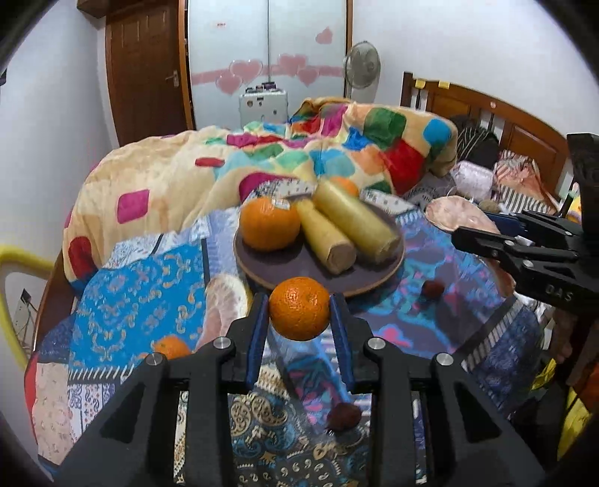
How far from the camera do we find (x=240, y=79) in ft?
5.083

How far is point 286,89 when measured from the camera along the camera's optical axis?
1730 mm

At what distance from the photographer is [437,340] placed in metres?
0.166

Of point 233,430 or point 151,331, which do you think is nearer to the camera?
point 233,430

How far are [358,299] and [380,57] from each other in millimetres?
2067

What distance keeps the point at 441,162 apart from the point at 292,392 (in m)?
0.790

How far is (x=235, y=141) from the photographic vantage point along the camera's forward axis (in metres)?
0.838

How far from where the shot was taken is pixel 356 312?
198 mm

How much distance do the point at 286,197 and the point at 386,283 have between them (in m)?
0.188

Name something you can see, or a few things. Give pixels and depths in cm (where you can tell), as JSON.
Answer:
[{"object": "small orange", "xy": [170, 347], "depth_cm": 14.6}, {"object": "colourful quilt", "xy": [262, 165]}, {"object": "dark round plate", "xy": [296, 270], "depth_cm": 23.5}]

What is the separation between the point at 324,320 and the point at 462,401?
0.079 metres

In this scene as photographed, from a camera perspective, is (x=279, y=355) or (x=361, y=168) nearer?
(x=279, y=355)

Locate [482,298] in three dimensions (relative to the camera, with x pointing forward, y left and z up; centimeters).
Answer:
(19.4, -20.5, -6.4)

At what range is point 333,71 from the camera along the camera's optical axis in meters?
1.739

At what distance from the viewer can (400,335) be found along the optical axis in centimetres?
17.5

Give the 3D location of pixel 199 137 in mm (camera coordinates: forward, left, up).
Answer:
(774, 395, 405)

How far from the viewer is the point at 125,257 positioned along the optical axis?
0.318m
